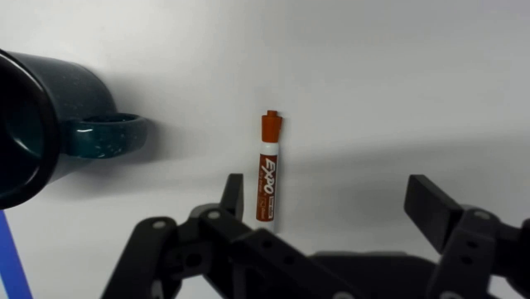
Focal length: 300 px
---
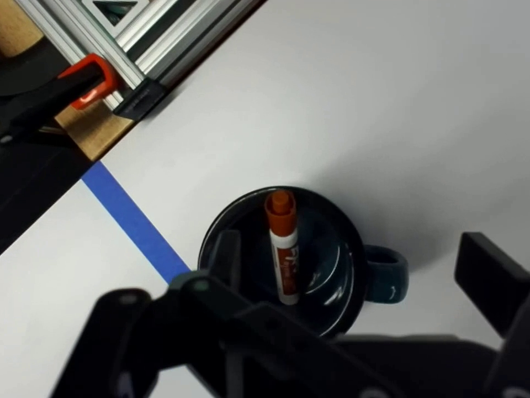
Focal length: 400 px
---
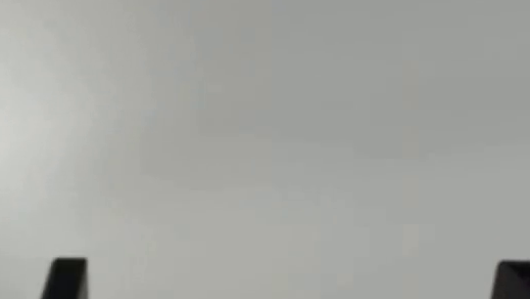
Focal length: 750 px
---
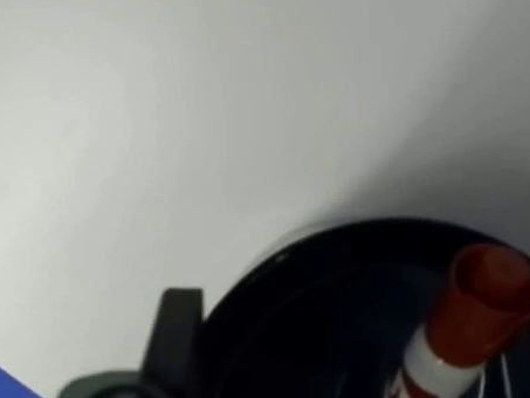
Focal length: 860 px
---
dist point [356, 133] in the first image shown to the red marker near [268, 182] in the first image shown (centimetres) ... 9.7
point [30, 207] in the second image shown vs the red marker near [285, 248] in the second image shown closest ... red marker near [285, 248] in the second image shown
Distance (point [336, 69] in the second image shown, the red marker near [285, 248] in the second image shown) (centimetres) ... 15.6
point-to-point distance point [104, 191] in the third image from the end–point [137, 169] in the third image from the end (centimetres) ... 3.6
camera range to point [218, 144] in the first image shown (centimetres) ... 28.6
